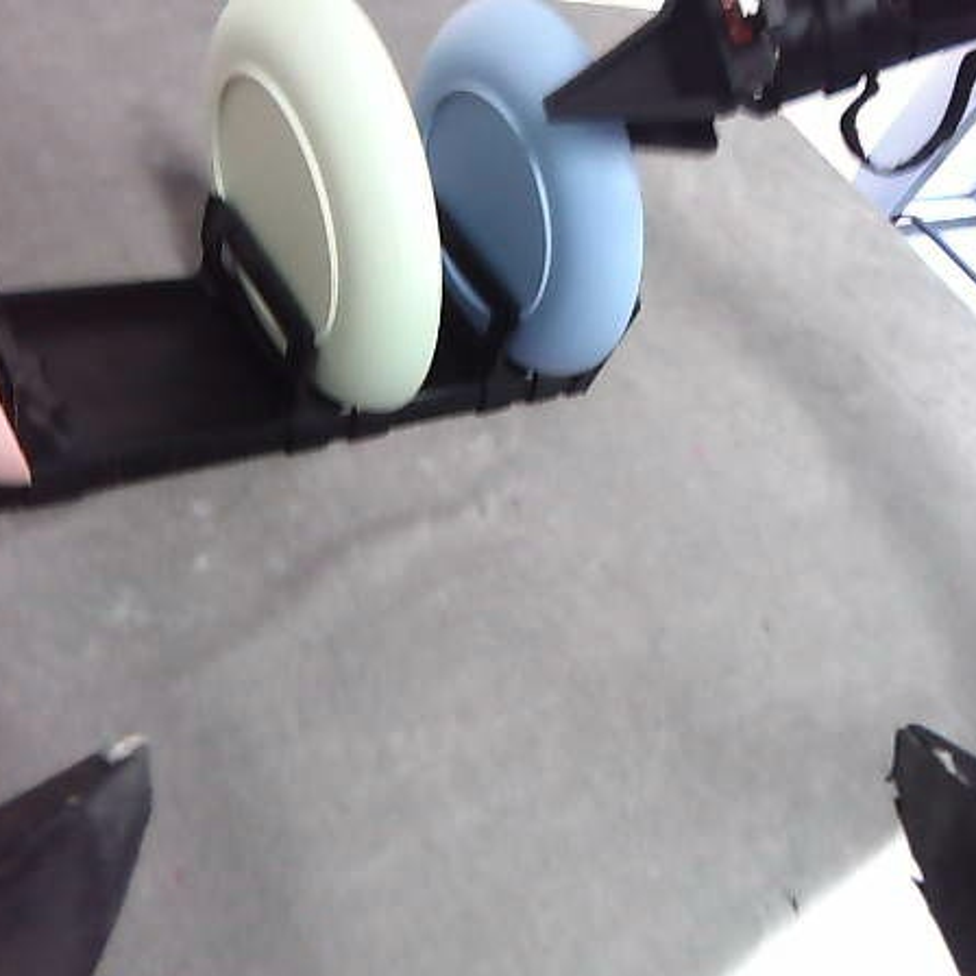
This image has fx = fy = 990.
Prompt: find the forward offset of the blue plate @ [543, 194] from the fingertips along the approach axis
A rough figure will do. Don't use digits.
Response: Thirty-nine centimetres

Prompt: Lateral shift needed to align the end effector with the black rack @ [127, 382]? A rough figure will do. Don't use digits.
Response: Left: twenty centimetres

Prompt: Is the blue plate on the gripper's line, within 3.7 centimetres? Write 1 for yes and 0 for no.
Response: 0

